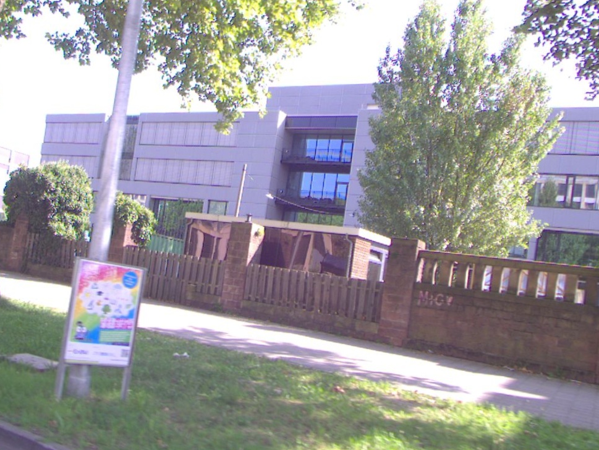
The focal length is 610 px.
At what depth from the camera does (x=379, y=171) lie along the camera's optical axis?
26.0 metres

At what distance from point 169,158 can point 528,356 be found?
173 ft

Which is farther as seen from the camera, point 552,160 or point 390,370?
point 552,160

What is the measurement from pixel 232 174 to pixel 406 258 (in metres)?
45.1

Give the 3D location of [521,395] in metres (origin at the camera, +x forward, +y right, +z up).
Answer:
(10.14, 3.57, -2.66)

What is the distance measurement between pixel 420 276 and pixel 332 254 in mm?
2791

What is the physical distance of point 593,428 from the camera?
26.6 ft

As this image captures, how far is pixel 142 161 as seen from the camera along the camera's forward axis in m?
64.0

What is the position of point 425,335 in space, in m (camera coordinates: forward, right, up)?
(14.84, 3.00, -2.55)

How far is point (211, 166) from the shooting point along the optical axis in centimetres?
6023

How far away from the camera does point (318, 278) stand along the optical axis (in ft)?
52.9

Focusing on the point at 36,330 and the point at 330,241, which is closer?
the point at 36,330

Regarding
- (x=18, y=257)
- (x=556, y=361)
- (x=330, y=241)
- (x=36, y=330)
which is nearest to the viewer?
(x=36, y=330)

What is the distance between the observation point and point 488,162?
28.1 meters

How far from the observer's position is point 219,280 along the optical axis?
17.4 meters

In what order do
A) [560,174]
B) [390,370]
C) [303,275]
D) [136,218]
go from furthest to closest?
1. [560,174]
2. [136,218]
3. [303,275]
4. [390,370]

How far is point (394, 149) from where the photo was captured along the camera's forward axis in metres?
28.1

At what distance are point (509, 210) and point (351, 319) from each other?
13353 millimetres

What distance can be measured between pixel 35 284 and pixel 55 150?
57.2 metres

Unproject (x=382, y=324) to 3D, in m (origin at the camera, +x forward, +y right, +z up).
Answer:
(15.21, 2.03, -2.36)

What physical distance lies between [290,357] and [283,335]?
127 inches

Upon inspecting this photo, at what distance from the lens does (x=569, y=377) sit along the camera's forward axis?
43.8ft

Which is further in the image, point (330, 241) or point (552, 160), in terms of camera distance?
point (552, 160)
